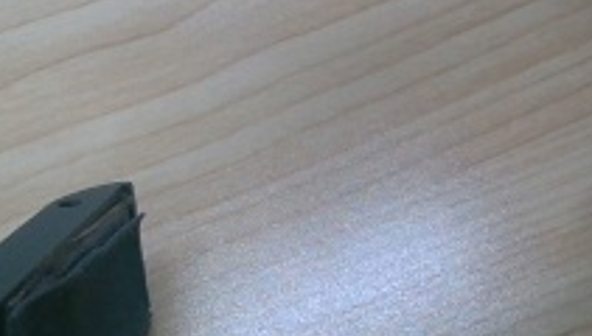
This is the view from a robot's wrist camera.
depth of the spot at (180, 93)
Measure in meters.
Around 0.134m
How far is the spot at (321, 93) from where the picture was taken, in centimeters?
Around 13.2cm
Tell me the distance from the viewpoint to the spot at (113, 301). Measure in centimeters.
Around 8.7cm
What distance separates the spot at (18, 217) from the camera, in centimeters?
Around 12.3cm
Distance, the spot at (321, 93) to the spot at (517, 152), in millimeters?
Around 43mm
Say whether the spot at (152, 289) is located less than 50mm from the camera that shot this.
No
